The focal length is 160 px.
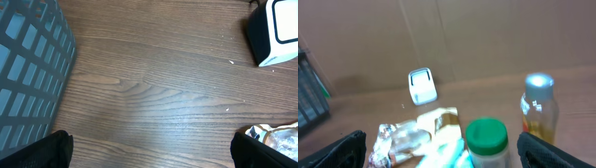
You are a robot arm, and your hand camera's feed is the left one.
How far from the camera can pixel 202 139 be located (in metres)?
0.32

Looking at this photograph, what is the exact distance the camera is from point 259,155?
2.72 inches

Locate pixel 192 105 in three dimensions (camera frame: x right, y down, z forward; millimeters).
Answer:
(91, 43, 334)

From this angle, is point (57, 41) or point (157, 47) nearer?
point (57, 41)

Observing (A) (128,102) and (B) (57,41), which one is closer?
(B) (57,41)

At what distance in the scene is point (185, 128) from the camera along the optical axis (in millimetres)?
322

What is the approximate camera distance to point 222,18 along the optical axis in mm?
388

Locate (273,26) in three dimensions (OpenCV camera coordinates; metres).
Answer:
(0.233, -0.108, 0.302)

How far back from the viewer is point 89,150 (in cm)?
30.2

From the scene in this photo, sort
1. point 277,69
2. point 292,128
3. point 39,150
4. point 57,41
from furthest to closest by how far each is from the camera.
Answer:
point 277,69 > point 292,128 > point 57,41 > point 39,150

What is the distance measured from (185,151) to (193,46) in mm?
223

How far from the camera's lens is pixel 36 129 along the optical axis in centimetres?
23.0

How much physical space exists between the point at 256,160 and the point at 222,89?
296 mm

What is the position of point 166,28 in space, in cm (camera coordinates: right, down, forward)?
(4.0, -12.8, 37.4)

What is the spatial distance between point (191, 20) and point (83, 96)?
0.967 ft

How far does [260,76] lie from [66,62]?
39.8 centimetres

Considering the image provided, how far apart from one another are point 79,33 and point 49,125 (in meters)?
0.20

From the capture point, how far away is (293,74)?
36.3 centimetres

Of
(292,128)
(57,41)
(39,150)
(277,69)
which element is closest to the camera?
(39,150)

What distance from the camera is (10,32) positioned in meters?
0.16

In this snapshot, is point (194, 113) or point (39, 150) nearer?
point (39, 150)

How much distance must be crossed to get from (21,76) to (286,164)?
224 millimetres

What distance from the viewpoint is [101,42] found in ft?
1.17
